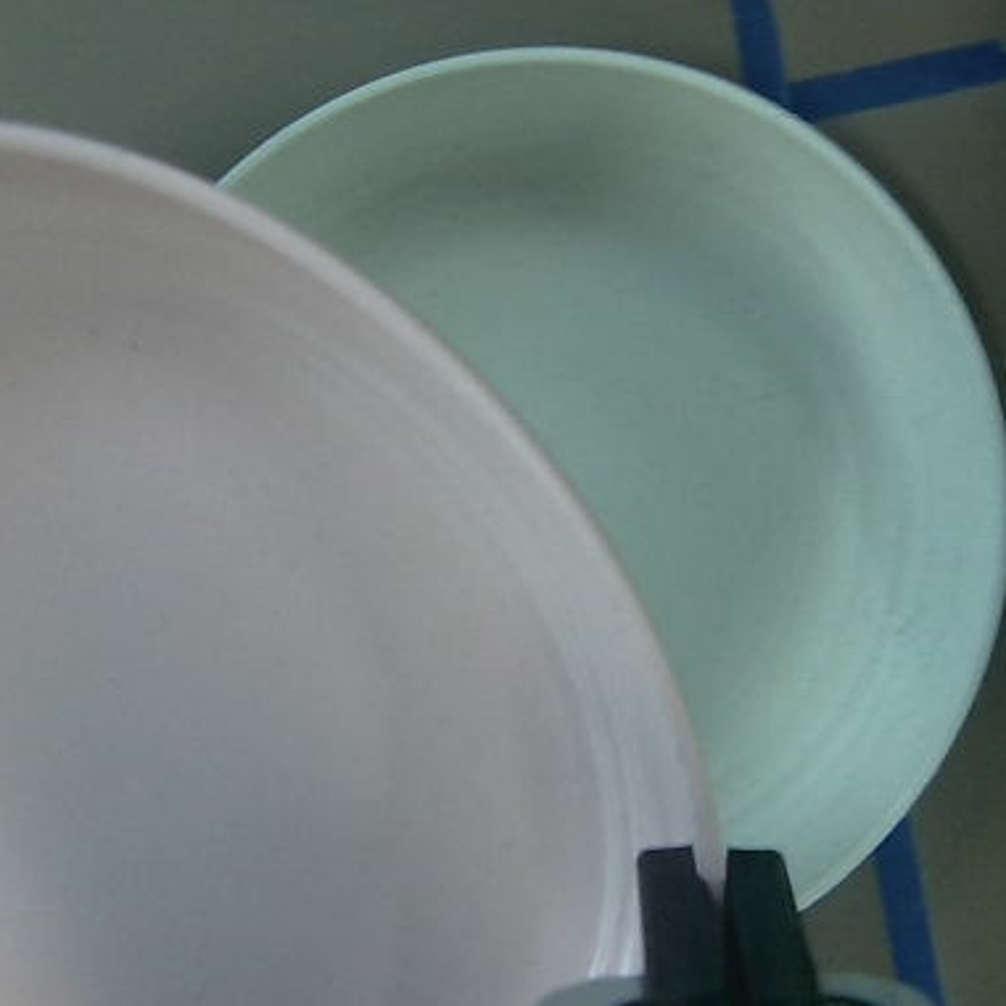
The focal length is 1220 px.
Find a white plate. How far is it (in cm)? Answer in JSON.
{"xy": [698, 299], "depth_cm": 27.7}
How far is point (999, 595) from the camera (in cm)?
26.5
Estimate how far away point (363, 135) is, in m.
0.26
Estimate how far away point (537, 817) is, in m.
0.17
